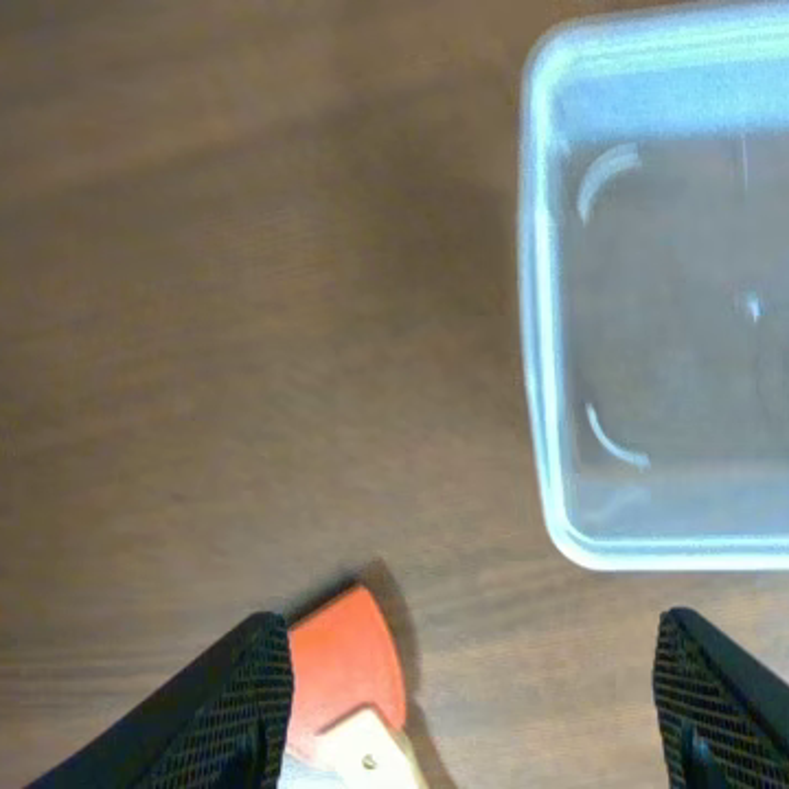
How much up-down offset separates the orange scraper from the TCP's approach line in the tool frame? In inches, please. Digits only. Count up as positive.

-9.6

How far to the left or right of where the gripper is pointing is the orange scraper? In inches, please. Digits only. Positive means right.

-2.6

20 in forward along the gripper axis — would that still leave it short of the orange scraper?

No

